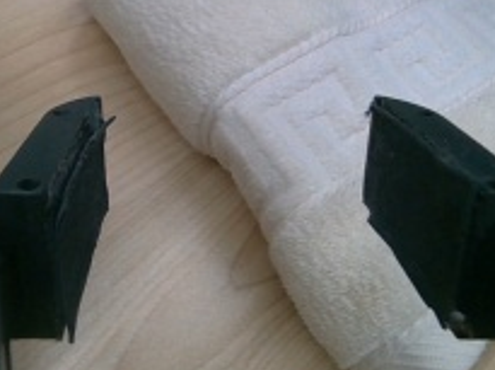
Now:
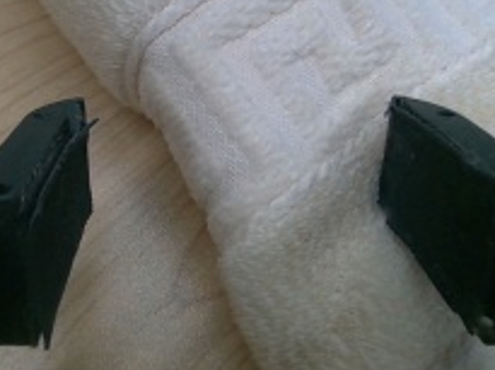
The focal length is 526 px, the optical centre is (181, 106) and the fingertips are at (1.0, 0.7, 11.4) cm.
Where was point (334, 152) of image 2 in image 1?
[342, 175]
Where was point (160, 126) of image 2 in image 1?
[226, 162]
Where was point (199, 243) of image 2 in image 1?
[247, 246]
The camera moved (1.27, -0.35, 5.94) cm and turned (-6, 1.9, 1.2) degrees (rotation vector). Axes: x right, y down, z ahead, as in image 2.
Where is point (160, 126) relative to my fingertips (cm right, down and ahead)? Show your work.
Same point in image 1: (226, 162)
Lens distortion: small
Without the rotation = (226, 162) rotated by (6, -1.9, -1.2) degrees = (209, 106)
Parallax in x = 209 − 160 = 49 px
Pixels from centre = 209 − 181 = 28 px
Depth = (focal length × move right − pixels from centre × move ahead) ÷ parallax = (526 × 1.27 − 28 × 5.94) ÷ 49 = (668.02 − 166.32) ÷ 49 = 501.7 ÷ 49 = 10.2 cm
Right of the camera = (x − centre x) × depth ÷ focal length = (160 − 181) × 10.2 ÷ 526 = -0.4 cm
Down from the camera = (y − centre y) × depth ÷ focal length = (126 − 106) × 10.2 ÷ 526 = 0.4 cm
Offset = (right, down, depth) − fingertips = (-0.4, 0.4, 10.2) − (1.0, 0.7, 11.4) = (-1.4, -0.3, -1.2) cm
Between the fingers? yes
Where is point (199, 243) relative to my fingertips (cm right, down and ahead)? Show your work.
Same point in image 1: (247, 246)
Lens distortion: small
Without the rotation = (247, 246) rotated by (6, -1.9, -1.2) degrees = (230, 187)
Parallax in y = 187 − 243 = -56 px
Pixels from centre = 187 − 106 = 81 px
Depth = (focal length × move down − pixels from centre × move ahead) ÷ parallax = (526 × (-0.35) − 81 × 5.94) ÷ (-56) = (-184.1 − 481.14) ÷ (-56) = -665.24 ÷ (-56) = 11.9 cm
Right of the camera = (x − centre x) × depth ÷ focal length = (199 − 181) × 11.9 ÷ 526 = 0.4 cm
Down from the camera = (y − centre y) × depth ÷ focal length = (243 − 106) × 11.9 ÷ 526 = 3.1 cm
Offset = (right, down, depth) − fingertips = (0.4, 3.1, 11.9) − (1.0, 0.7, 11.4) = (-0.6, 2.4, 0.5) cm
Between the fingers? no
